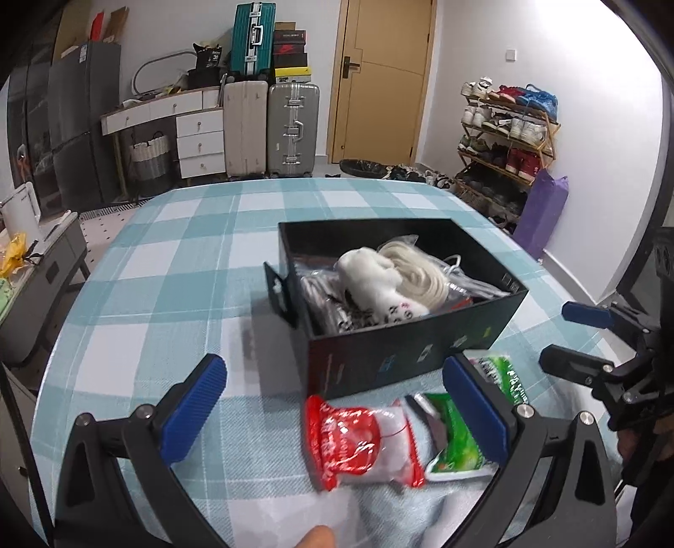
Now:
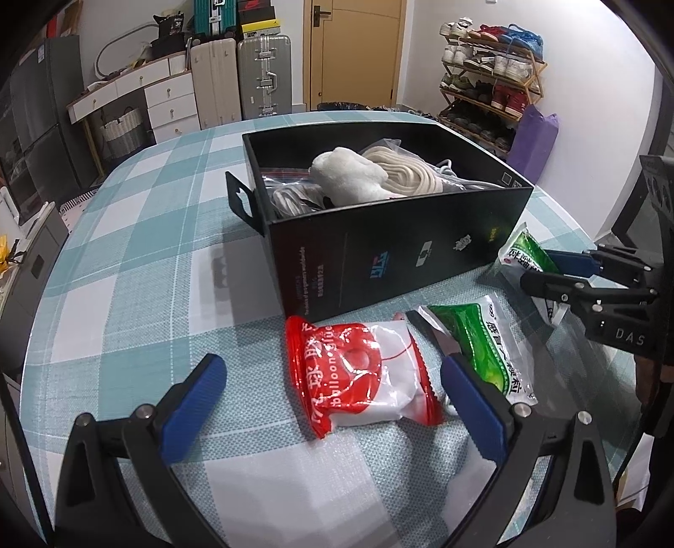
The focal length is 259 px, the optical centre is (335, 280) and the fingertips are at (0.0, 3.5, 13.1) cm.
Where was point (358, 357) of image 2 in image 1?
[363, 434]
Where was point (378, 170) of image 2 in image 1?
[394, 276]
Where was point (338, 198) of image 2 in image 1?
[358, 297]
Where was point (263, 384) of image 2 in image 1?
[283, 445]
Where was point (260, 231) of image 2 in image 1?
[292, 324]
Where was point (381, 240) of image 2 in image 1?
[391, 345]
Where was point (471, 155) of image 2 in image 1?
[479, 253]
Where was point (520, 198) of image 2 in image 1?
[514, 302]
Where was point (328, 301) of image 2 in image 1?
[343, 385]
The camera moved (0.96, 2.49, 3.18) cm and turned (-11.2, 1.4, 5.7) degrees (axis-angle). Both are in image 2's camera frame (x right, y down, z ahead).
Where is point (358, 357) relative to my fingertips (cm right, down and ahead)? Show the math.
Match in image 1: (363, 434)
Lens distortion: too large to triangulate
Depth ≈ 11.0 cm
Right of the camera = (x − centre x) × depth / focal length = (358 − 335) × 11.0 / 259 = 1.0 cm
Down from the camera = (y − centre y) × depth / focal length = (357 − 280) × 11.0 / 259 = 3.3 cm
From the fingertips = (right, down, depth) − fingertips = (1.0, 3.3, 11.0) − (0.0, 3.5, 13.1) = (1.0, -0.2, -2.1) cm
Between the fingers? yes
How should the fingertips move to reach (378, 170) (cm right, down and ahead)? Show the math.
Match in image 1: (394, 276)
Lens distortion: too large to triangulate
Depth ≈ 15.1 cm
Right of the camera ≈ 2.7 cm
Down from the camera ≈ -6.9 cm
From the fingertips = (right, down, depth) − fingertips = (2.7, -6.9, 15.1) − (0.0, 3.5, 13.1) = (2.7, -10.4, 2.0) cm
Between the fingers? no
